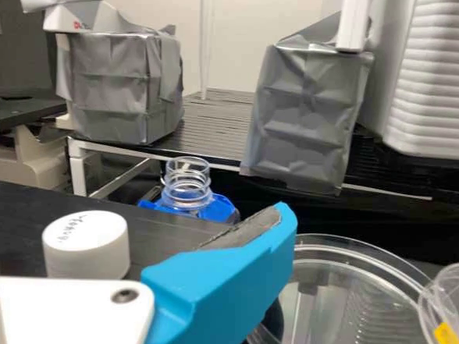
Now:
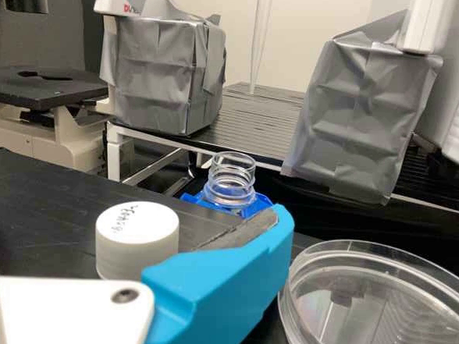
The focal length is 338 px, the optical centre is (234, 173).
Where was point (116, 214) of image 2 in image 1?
[64, 224]
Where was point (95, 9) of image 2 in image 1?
[45, 28]
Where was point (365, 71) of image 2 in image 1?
[305, 71]
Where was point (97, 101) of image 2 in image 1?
[57, 118]
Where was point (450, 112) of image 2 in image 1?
[387, 103]
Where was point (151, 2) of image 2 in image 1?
[101, 18]
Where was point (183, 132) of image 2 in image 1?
[144, 141]
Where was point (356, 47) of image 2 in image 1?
[294, 49]
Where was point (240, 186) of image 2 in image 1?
[197, 189]
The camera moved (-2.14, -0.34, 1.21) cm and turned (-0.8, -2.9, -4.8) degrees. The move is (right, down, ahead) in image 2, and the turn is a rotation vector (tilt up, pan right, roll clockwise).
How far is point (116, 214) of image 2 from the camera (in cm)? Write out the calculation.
Same point in image 1: (64, 224)
Lens distortion: small
Without the rotation = (64, 224) rotated by (0.8, 2.9, 4.8) degrees = (82, 205)
Parallax in x = 82 - 116 = -34 px
Pixels from centre = 82 - 234 = -152 px
Depth = (focal length × move right - pixels from centre × move ahead) / parallax = (338 × (-2.14) - (-152) × 1.21) / (-34) = (-723.32 - (-183.92)) / (-34) = -539.4 / (-34) = 15.9 cm
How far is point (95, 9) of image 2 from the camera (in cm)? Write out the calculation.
Same point in image 1: (45, 28)
Lens distortion: small
Without the rotation = (45, 28) rotated by (0.8, 2.9, 4.8) degrees = (78, 12)
Parallax in x = 78 - 95 = -17 px
Pixels from centre = 78 - 234 = -156 px
Depth = (focal length × move right - pixels from centre × move ahead) / parallax = (338 × (-2.14) - (-156) × 1.21) / (-17) = (-723.32 - (-188.76)) / (-17) = -534.56 / (-17) = 31.4 cm
